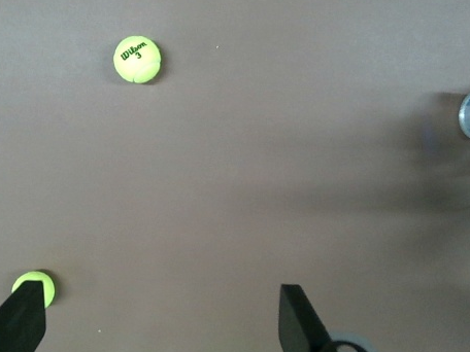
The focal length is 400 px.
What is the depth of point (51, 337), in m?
0.71
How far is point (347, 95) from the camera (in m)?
0.63
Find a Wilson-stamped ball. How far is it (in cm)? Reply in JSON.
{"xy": [137, 60], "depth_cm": 57.0}
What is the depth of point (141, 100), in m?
0.64
